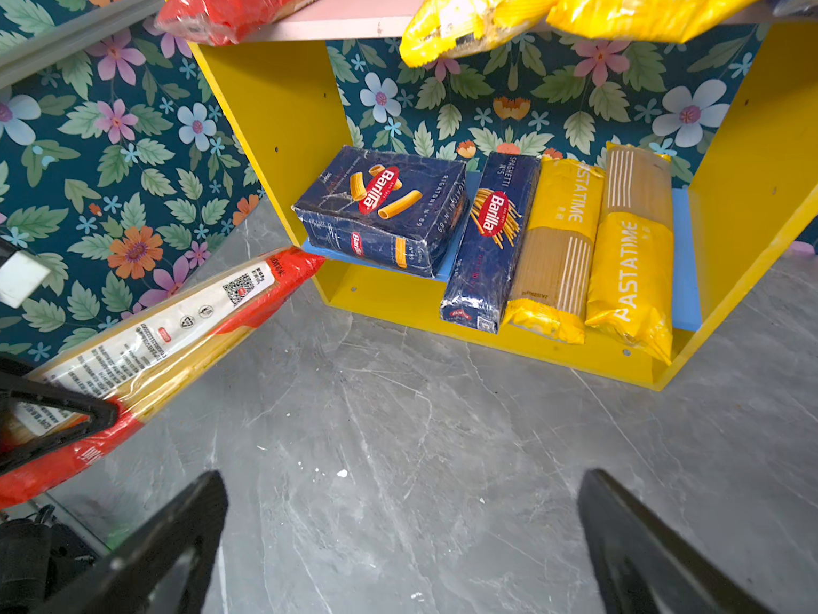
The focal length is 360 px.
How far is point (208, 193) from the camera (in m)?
0.828
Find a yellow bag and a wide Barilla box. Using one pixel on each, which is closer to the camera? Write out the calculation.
Yellow bag: pixel (545, 308), depth ≈ 35.7 cm
Wide Barilla box: pixel (382, 207), depth ≈ 44.9 cm
Compare the depths: 35.7 < 44.9
Closer to the camera: yellow bag
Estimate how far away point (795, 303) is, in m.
0.499
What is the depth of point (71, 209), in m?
0.609
